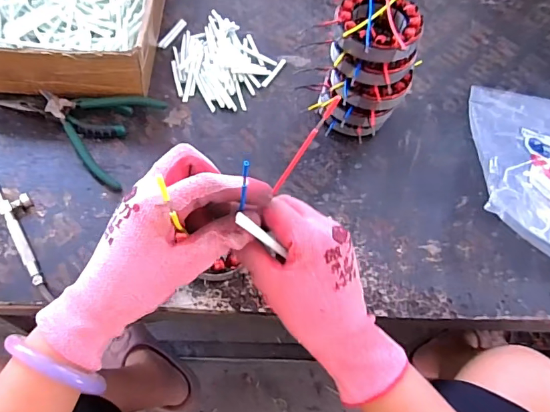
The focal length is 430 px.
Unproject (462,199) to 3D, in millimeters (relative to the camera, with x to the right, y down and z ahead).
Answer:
(221, -8, 544)

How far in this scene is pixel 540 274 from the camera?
0.51 m

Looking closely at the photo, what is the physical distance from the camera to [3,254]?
1.373ft

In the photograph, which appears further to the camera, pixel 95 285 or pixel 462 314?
pixel 462 314

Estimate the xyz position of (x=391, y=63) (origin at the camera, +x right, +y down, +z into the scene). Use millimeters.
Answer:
(116, -145, 453)

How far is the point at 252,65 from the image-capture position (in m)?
0.59

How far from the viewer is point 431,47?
66.9cm

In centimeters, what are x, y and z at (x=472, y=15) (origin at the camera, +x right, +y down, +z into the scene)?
(30.7, -30.1, 71.3)

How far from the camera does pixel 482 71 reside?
2.149 feet

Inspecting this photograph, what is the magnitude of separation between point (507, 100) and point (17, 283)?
25.57 inches

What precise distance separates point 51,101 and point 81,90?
0.04 m

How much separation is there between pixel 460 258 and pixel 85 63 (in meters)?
0.47

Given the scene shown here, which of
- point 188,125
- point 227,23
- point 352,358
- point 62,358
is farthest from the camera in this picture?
point 227,23

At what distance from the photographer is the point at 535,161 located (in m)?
0.54

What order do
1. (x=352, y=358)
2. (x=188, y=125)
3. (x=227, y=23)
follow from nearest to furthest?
(x=352, y=358), (x=188, y=125), (x=227, y=23)

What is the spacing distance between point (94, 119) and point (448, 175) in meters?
0.44

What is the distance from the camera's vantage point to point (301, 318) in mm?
291

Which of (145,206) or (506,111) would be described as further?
(506,111)

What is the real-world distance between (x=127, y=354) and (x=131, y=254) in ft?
1.73

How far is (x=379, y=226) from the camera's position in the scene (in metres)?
0.51

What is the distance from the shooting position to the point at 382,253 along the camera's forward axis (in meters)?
0.49

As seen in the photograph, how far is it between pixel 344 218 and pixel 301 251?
0.23 metres
